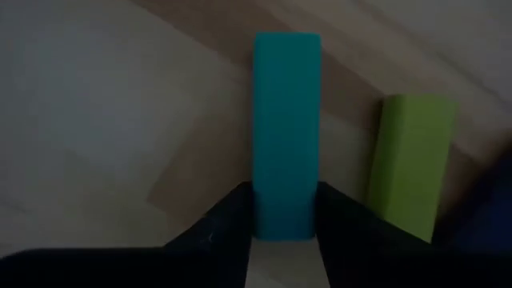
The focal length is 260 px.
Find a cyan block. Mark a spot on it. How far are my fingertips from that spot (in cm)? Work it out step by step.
Where the fingertips would meet: pixel (284, 189), depth: about 10.9 cm
Cyan block: pixel (286, 131), depth: about 8.7 cm
Ahead = object depth - fingertip depth = 8.7 - 10.9 = -2.2 cm
Right of the fingertips: about -0.1 cm
Down from the fingertips: about -2.3 cm
Total distance = sqrt(ahead^2 + right^2 + down^2) = sqrt((-2.2)^2 + (-0.1)^2 + (-2.3)^2) = 3.2 cm
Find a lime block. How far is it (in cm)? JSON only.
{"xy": [412, 160], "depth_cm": 8.6}
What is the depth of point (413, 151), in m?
0.085
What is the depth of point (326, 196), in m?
0.085
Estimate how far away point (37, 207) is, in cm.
10.0
